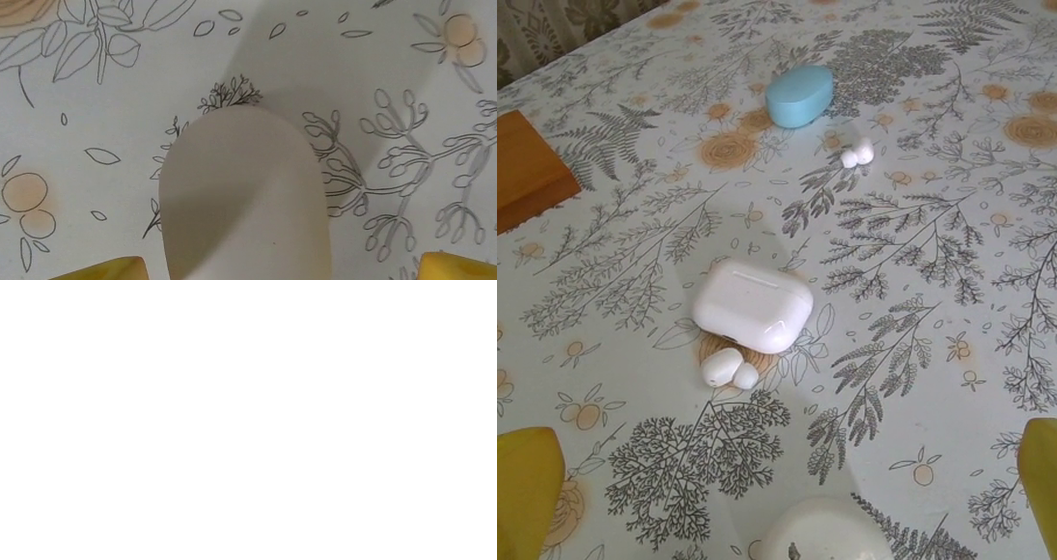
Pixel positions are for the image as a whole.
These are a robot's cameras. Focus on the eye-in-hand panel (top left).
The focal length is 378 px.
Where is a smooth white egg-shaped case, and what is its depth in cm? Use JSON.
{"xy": [245, 223], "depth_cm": 8.9}
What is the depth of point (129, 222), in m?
0.11
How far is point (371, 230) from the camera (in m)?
0.12
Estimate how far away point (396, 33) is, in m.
0.12
